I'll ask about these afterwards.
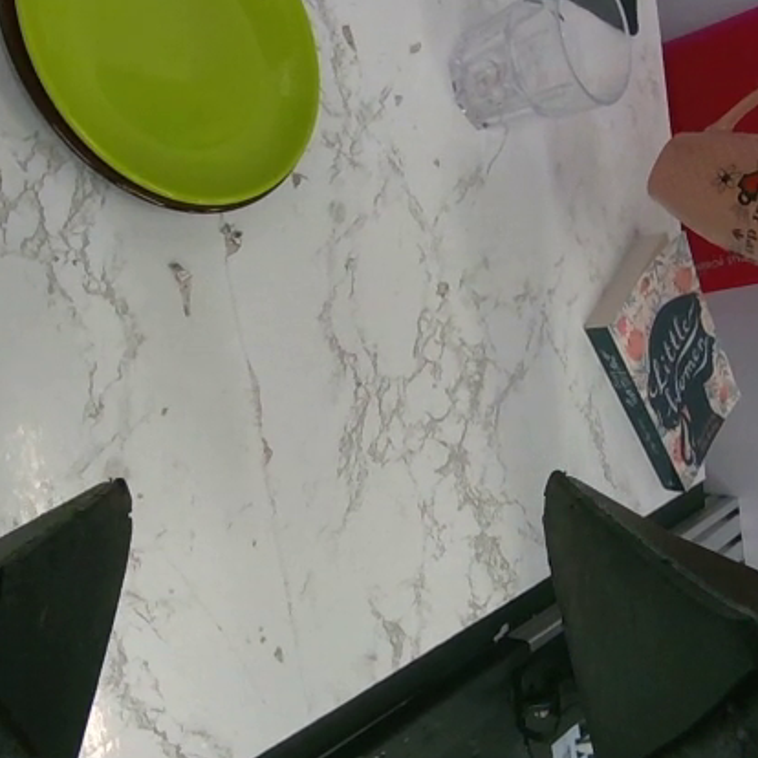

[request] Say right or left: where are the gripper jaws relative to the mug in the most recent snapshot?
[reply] Left.
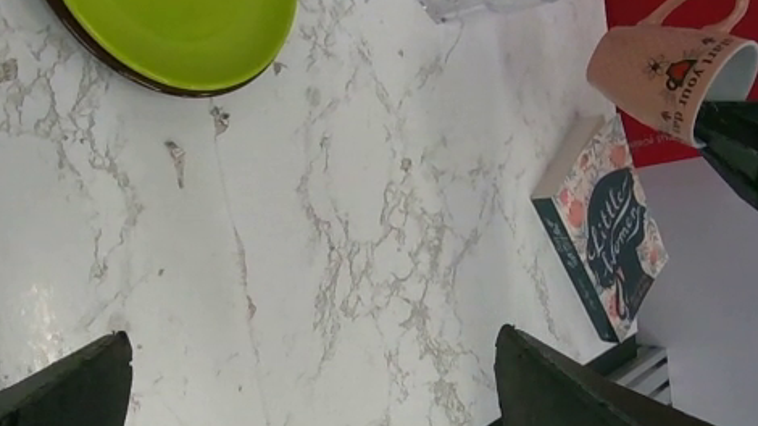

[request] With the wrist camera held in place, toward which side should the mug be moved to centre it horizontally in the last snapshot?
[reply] Left.
